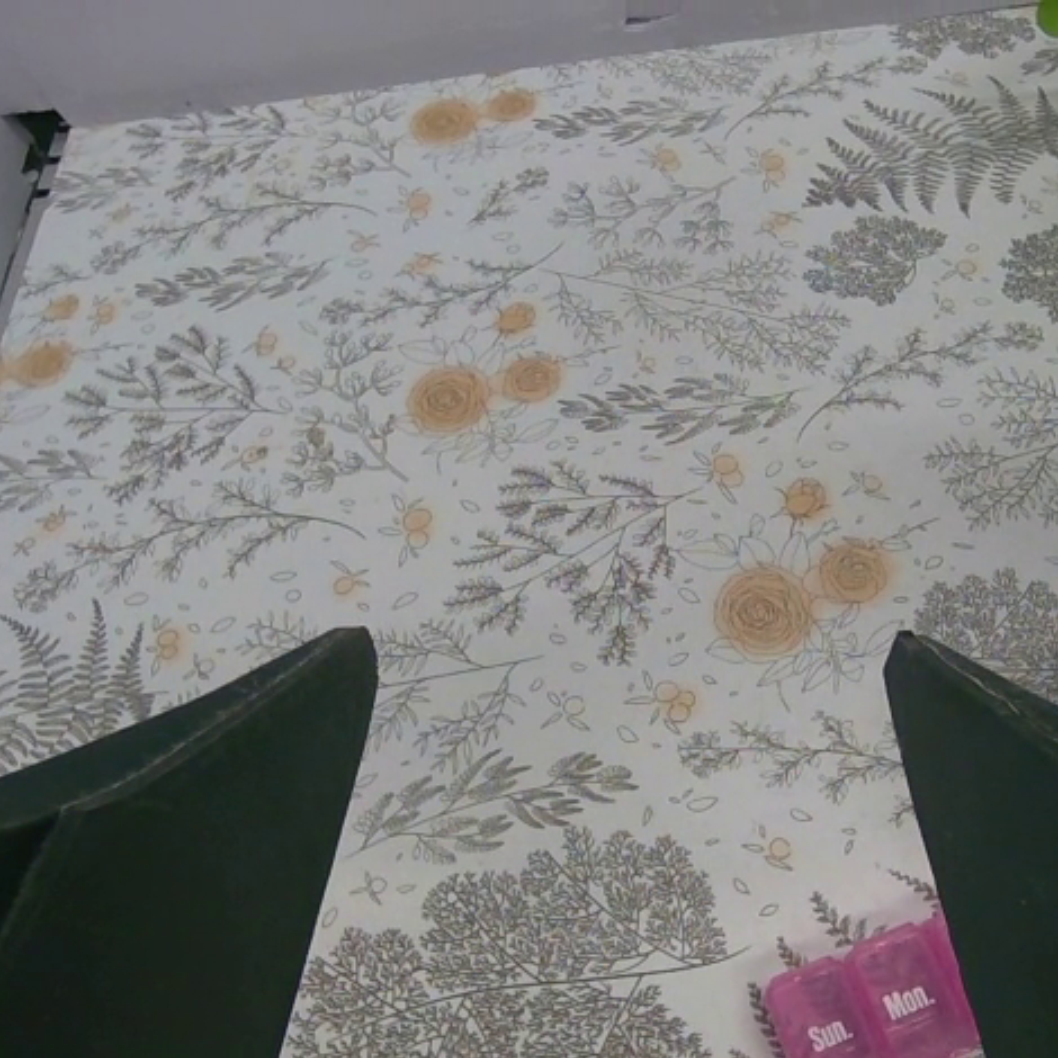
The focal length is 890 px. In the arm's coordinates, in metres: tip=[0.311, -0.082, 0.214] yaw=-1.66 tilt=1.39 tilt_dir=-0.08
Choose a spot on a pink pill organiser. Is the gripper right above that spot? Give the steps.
Pink pill organiser: pixel (874, 1014)
Spot straight below the gripper: (664, 860)
Gap right in the image ≈ 0.065 m
Gap up in the image ≈ -0.050 m
Image right, in the arm's axes = (cos(yaw), sin(yaw)) = (cos(-1.66), sin(-1.66)) = (-0.089, -0.996)
Image up, in the arm's axes = (-sin(yaw), cos(yaw)) = (0.996, -0.089)
Move = gap right × image right + gap up × image up = 0.065 × (-0.089, -0.996) + (-0.050) × (0.996, -0.089) = (-0.056, -0.060) m
New position = tip + move = (0.311, -0.082) + (-0.056, -0.060) = (0.255, -0.142) m
Distance to move = √((-0.056)² + (-0.060)²) = 0.082 m
Lined up (within 0.02 m)? 0.082 ≥ 0.02, so no
